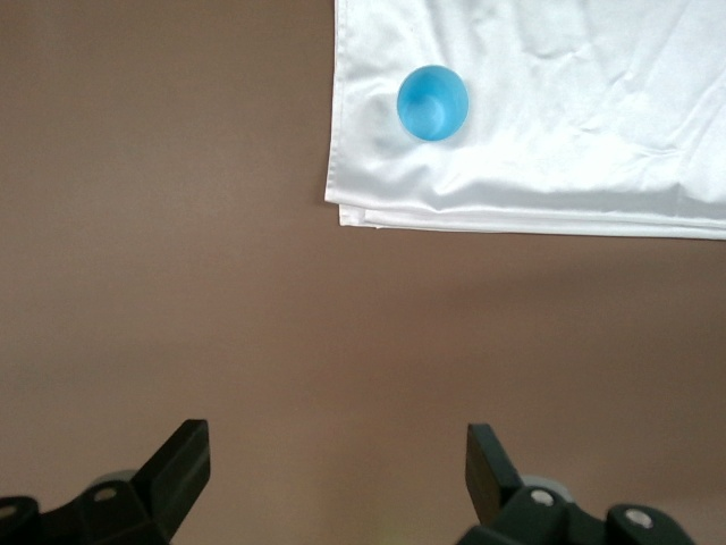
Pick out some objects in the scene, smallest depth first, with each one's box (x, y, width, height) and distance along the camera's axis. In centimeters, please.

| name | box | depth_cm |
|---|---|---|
| blue plastic cup | [397, 66, 71, 75] | 49.2 |
| white satin cloth | [326, 0, 400, 238] | 53.0 |

